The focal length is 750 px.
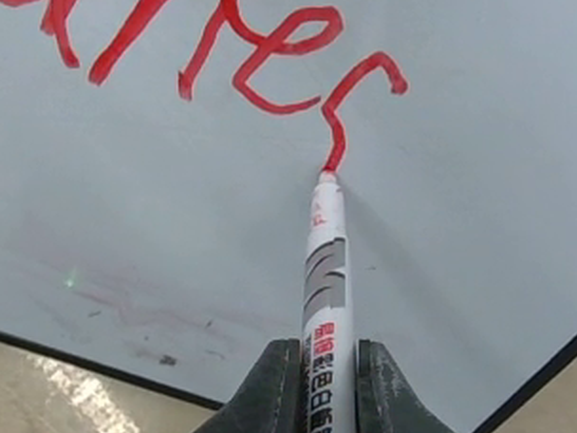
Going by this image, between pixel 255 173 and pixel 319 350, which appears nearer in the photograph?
pixel 319 350

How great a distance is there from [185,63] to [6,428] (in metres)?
0.176

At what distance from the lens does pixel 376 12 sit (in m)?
0.158

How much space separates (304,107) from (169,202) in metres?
0.050

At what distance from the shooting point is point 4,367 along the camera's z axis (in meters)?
0.282

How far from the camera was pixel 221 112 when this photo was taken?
0.182 meters

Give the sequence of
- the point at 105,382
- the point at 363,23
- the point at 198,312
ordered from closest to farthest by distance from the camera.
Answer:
the point at 363,23 → the point at 198,312 → the point at 105,382

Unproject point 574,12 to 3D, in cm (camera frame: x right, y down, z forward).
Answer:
(5.8, -4.1, 15.0)

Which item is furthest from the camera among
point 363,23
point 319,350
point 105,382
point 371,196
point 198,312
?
point 105,382

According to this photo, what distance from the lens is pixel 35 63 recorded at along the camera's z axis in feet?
0.593

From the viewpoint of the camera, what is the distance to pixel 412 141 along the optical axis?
178mm

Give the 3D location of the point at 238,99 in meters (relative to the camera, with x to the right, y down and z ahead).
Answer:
(-0.012, -0.027, 0.179)

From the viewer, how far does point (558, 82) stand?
6.33 inches

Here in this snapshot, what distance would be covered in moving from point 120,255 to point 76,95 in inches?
2.13

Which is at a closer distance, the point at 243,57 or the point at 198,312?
the point at 243,57

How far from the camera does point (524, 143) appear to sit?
0.566 feet

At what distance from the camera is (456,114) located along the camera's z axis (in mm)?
171

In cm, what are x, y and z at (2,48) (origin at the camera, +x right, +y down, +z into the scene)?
(-6.6, -3.9, 17.9)

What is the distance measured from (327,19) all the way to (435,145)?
0.131 feet

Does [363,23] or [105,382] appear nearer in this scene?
[363,23]

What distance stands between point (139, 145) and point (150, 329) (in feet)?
0.245

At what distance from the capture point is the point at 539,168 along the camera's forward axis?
17.6 cm

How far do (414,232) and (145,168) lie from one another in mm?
72
